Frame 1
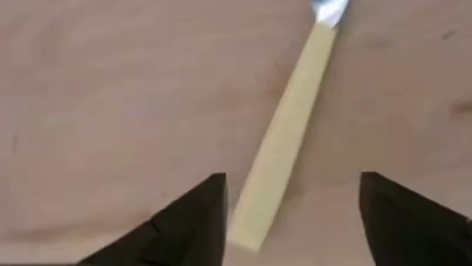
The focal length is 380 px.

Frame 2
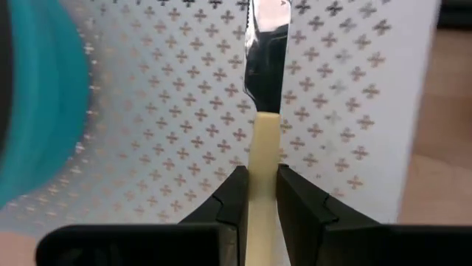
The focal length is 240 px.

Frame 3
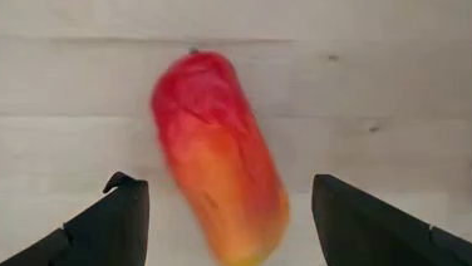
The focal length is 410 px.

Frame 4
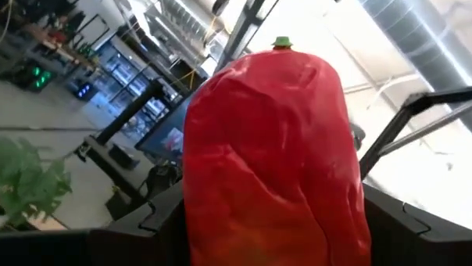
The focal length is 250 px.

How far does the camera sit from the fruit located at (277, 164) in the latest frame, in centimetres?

Estimated at 7.0 cm.

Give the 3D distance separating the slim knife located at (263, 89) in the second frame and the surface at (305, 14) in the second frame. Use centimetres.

The distance is about 4.7 cm.

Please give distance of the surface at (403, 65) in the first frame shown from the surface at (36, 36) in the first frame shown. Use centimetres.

Best guess: 19.1 cm.

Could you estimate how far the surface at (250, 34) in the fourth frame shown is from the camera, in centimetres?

Roughly 232.0 cm.

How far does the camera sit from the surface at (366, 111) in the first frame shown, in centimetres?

The depth is 17.2 cm.

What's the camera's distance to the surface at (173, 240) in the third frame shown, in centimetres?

Looks like 24.1 cm.

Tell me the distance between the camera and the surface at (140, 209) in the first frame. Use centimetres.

It's roughly 22.0 cm from the lens.

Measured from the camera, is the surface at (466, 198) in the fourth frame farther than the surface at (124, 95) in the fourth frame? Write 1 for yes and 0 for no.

0

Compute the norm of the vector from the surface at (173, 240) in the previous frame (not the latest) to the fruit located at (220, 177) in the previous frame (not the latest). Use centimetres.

Somewhere around 7.2 cm.

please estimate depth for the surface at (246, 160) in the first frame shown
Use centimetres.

About 19.5 cm.

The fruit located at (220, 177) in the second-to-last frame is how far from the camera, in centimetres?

That's 19.1 cm.

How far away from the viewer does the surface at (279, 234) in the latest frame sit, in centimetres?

Somewhere near 6.8 cm.

